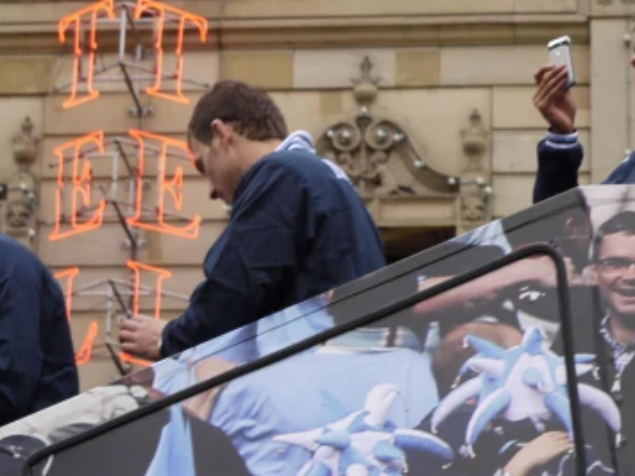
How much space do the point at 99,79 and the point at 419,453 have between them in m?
16.6

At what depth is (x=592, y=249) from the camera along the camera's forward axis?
516 cm

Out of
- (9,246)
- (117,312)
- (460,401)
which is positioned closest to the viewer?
(460,401)

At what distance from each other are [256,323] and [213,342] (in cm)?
11

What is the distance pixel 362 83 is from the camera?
20979 millimetres

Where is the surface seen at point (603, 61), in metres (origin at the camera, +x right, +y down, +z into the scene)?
(2.62, -1.62, 20.70)

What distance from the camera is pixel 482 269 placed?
5.18 m

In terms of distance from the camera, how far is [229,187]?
6.51 metres

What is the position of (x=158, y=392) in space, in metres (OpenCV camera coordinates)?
(-0.36, 0.35, 5.17)

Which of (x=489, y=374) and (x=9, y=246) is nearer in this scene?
(x=489, y=374)

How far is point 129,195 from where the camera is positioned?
2093 cm

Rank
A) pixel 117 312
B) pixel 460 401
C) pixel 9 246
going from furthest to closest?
1. pixel 117 312
2. pixel 9 246
3. pixel 460 401

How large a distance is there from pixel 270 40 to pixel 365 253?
15349mm

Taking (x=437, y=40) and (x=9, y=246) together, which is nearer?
(x=9, y=246)

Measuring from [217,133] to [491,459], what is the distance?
1.83m

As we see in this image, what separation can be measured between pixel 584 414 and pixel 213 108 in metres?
1.90

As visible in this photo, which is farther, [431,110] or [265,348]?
[431,110]

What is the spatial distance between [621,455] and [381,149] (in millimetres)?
15930

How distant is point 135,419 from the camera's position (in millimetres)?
5136

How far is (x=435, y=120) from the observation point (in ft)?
68.4

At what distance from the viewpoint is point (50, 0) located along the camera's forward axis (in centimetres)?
2164

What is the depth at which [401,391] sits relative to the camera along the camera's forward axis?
16.7 feet

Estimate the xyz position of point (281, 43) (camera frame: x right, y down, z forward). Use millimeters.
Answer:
(-333, -1818, 21312)
